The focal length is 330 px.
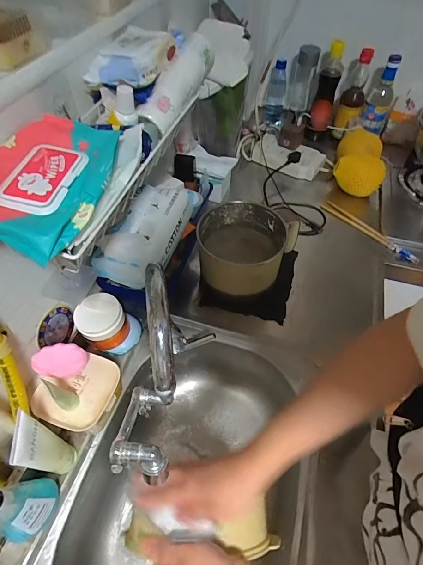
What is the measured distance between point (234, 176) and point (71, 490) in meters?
0.850

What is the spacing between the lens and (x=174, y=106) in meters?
0.481

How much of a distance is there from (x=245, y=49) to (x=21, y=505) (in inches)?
37.27

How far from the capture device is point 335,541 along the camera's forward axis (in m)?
0.483

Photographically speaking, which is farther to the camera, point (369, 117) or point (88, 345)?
point (369, 117)

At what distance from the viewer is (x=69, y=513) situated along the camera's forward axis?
1.553 feet

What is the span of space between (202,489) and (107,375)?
0.806ft

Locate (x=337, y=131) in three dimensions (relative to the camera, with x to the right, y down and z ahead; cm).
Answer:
(38.1, -45.5, 98.9)

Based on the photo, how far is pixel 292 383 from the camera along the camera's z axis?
58.8 centimetres

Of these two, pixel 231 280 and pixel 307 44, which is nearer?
pixel 231 280

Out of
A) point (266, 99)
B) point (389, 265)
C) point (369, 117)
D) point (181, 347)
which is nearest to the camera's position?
point (181, 347)

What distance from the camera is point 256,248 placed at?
2.277ft

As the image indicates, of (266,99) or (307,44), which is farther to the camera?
(266,99)

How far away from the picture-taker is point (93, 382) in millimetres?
507

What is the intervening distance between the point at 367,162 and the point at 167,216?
61.5cm

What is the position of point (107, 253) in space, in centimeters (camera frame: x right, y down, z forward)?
(-17.1, -4.8, 53.8)

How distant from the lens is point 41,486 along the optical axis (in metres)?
0.443

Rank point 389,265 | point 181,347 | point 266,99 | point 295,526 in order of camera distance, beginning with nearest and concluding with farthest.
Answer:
point 295,526 < point 181,347 < point 389,265 < point 266,99

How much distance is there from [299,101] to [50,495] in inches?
48.75

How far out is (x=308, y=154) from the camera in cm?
94.9

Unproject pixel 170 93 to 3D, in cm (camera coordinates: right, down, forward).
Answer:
(-6.0, -27.3, 47.3)

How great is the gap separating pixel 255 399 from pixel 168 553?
0.397 m

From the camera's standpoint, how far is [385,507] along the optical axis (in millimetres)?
367
